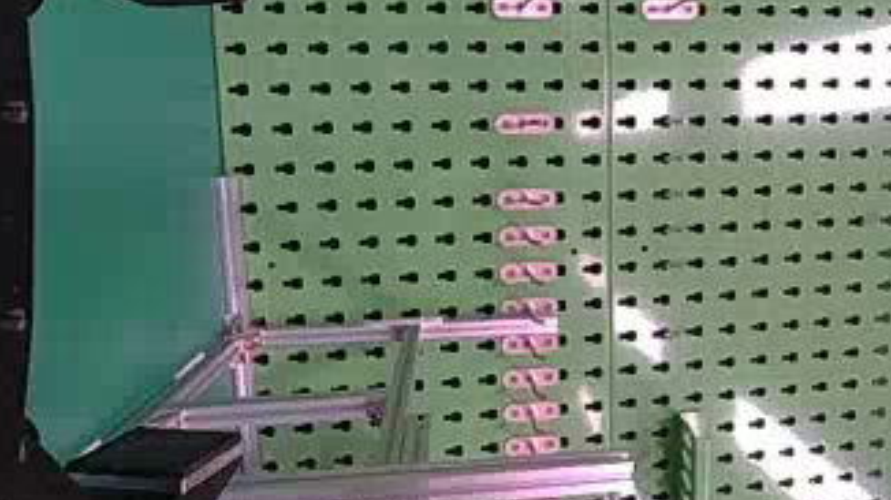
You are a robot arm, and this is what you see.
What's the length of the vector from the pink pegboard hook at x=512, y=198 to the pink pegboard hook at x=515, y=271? Somewhere around 10.1 centimetres.
